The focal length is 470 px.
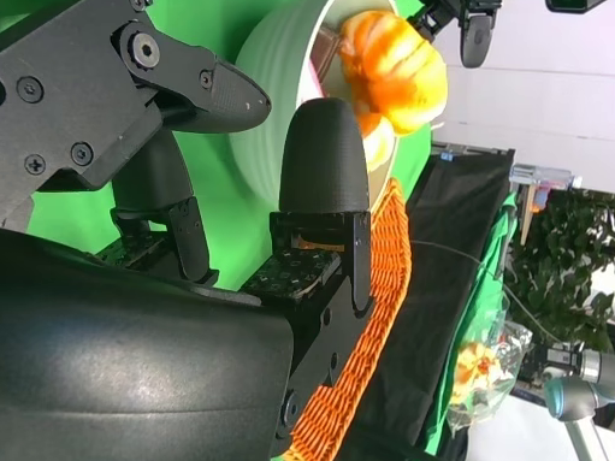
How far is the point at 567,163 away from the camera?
266.4 centimetres

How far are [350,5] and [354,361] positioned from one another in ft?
1.23

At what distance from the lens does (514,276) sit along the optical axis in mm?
4255

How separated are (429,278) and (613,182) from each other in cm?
210.5

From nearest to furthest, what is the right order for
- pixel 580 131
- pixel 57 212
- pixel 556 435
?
pixel 57 212 < pixel 556 435 < pixel 580 131

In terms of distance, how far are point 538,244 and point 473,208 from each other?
3435 millimetres

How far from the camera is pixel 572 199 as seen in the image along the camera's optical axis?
4.16m

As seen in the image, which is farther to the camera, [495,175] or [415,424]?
[495,175]

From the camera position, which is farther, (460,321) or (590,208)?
(590,208)

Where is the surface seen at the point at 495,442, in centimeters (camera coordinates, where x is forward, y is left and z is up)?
(180.0, -71.5, -80.7)

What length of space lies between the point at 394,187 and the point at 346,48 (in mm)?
169

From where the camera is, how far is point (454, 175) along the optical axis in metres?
1.28

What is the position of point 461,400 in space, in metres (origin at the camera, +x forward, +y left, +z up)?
(1.041, -0.339, -0.374)

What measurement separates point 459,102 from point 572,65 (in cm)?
62.5

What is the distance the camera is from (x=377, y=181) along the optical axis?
1.420ft

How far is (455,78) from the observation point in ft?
8.62

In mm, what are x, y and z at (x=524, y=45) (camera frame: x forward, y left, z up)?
(2306, -1082, 927)

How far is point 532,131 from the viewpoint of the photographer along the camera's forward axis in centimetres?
263.2

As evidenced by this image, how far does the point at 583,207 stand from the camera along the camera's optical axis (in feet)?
13.67

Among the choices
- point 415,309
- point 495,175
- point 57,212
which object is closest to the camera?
point 57,212

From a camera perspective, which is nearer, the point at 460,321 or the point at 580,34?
the point at 460,321

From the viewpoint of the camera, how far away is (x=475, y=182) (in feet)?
4.09

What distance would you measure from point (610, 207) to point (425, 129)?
4.27 meters
